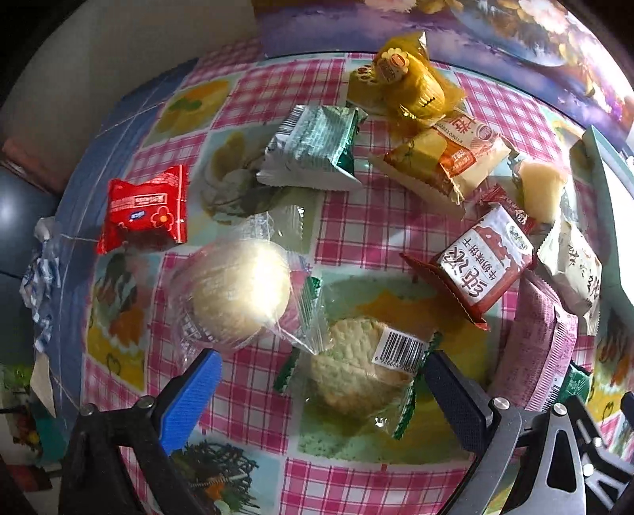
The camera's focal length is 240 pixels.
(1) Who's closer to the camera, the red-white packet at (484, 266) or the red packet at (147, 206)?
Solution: red-white packet
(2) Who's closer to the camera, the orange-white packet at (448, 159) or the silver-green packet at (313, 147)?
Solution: orange-white packet
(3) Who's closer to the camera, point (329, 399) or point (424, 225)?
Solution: point (329, 399)
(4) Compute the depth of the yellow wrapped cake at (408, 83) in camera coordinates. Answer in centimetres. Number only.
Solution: 12.3
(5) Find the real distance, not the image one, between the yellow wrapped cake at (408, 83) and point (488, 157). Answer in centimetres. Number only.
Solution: 7.7
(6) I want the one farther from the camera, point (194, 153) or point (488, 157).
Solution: point (194, 153)
